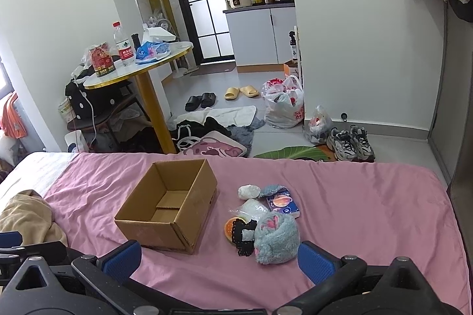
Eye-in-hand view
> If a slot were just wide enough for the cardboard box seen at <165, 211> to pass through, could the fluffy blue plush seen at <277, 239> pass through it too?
yes
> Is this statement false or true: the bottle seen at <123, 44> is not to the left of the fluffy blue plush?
false
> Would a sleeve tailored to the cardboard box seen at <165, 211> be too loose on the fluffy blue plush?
yes
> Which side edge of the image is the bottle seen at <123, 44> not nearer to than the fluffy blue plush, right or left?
right
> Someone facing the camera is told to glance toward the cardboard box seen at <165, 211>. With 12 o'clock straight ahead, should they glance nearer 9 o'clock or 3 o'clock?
3 o'clock
